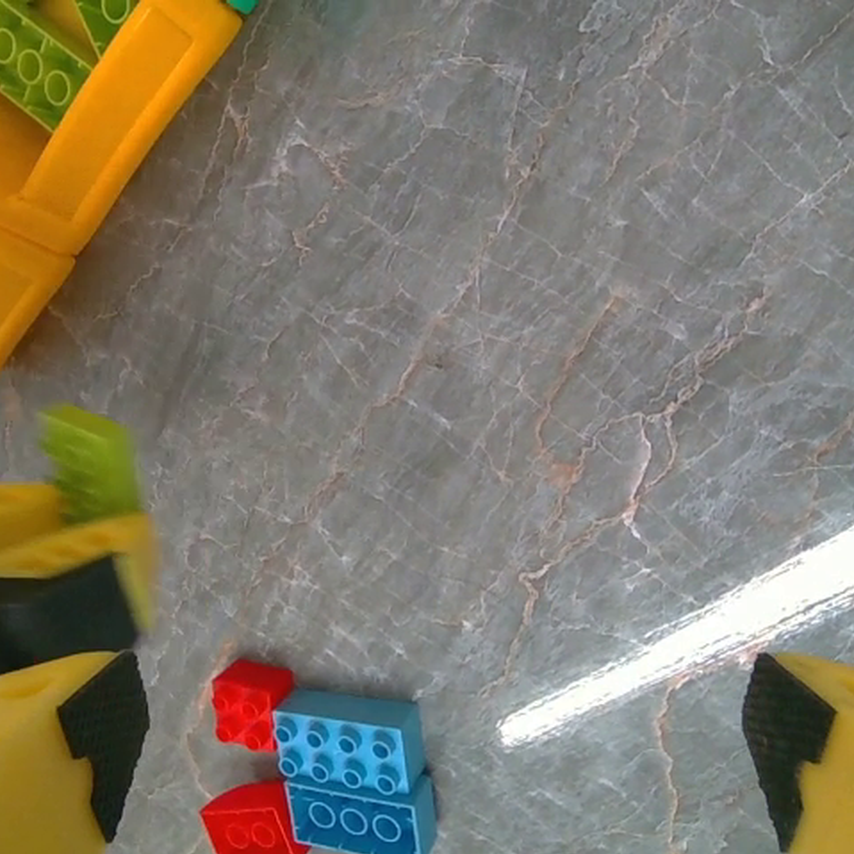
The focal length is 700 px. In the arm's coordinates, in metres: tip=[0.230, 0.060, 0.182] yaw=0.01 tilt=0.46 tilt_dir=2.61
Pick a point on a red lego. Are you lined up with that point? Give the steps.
Red lego: pixel (248, 690)
Going straight down, the gripper lands at: (631, 423)
Error right in the picture ≈ -0.157 m
Error up in the picture ≈ -0.133 m
Picture right, in the arm's axes = (cos(yaw), sin(yaw)) = (cos(0.01), sin(0.01)) = (1.000, 0.010)
Picture up, in the arm's axes = (-sin(yaw), cos(yaw)) = (-0.010, 1.000)
Move = error right * picture right + error up * picture up = -0.157 * (1.000, 0.010) + (-0.133) * (-0.010, 1.000) = (-0.156, -0.135) m
Target = tip + move = (0.230, 0.060) + (-0.156, -0.135) = (0.074, -0.075) m
Length of the move = sqrt((-0.156)^2 + (-0.135)^2) = 0.206 m
Lined up (within 0.02 m)? 0.206 >= 0.02, so no
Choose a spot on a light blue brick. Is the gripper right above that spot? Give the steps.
Light blue brick: pixel (336, 739)
Going straight down, the gripper lands at: (631, 423)
Error right in the picture ≈ -0.112 m
Error up in the picture ≈ -0.145 m
Picture right, in the arm's axes = (cos(yaw), sin(yaw)) = (cos(0.01), sin(0.01)) = (1.000, 0.010)
Picture up, in the arm's axes = (-sin(yaw), cos(yaw)) = (-0.010, 1.000)
Move = error right * picture right + error up * picture up = -0.112 * (1.000, 0.010) + (-0.145) * (-0.010, 1.000) = (-0.111, -0.146) m
Target = tip + move = (0.230, 0.060) + (-0.111, -0.146) = (0.119, -0.086) m
Length of the move = sqrt((-0.111)^2 + (-0.146)^2) = 0.183 m
Lined up (within 0.02 m)? 0.183 >= 0.02, so no
